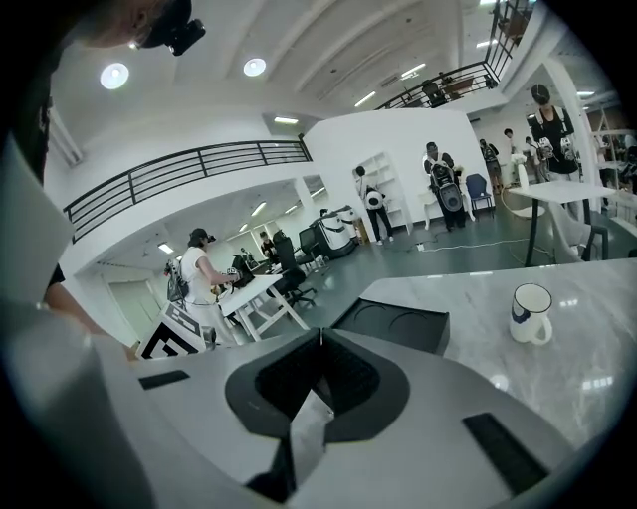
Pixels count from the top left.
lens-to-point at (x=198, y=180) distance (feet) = 7
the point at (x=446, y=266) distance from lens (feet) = 5
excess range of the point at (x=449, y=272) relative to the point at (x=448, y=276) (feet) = 3
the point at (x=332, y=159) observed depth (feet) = 12
